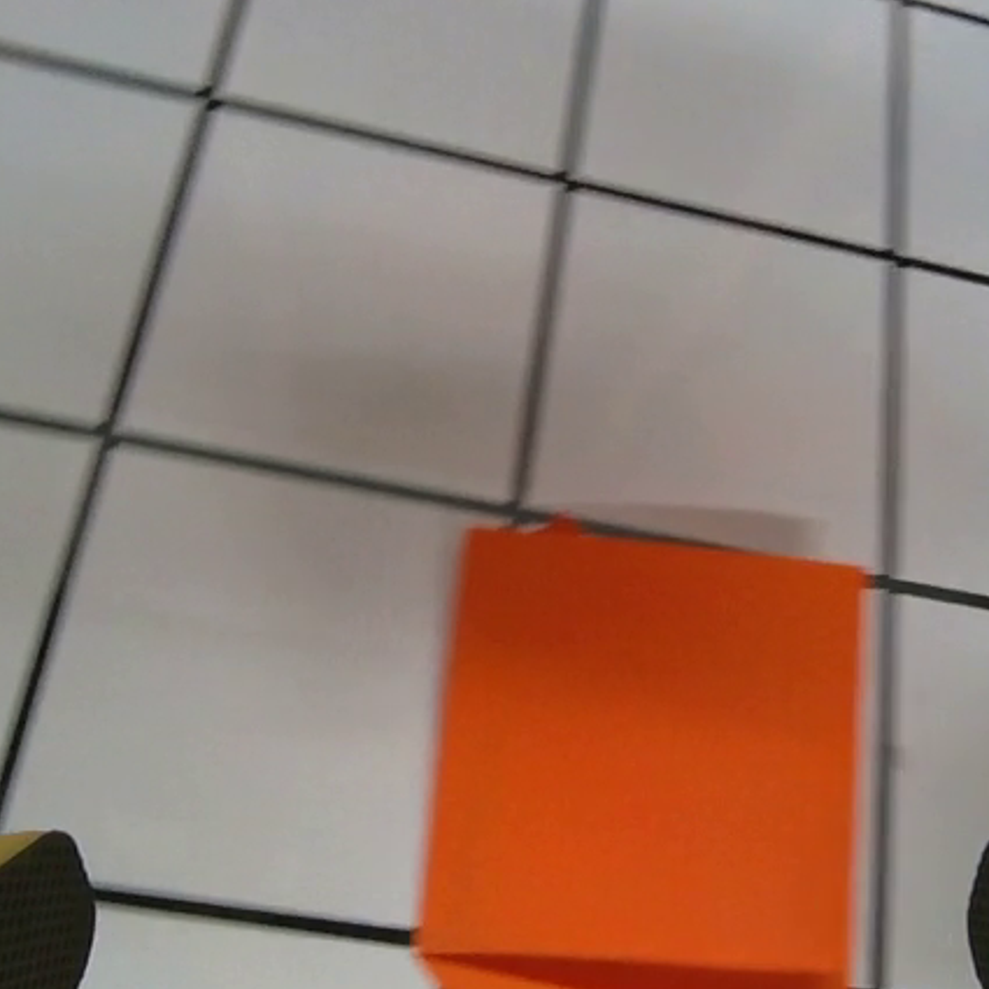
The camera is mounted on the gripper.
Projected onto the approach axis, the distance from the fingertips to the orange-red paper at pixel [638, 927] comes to 7 cm.
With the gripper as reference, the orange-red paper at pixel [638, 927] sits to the right.
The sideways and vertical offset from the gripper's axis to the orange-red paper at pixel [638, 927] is 2 cm to the right and 9 cm down.
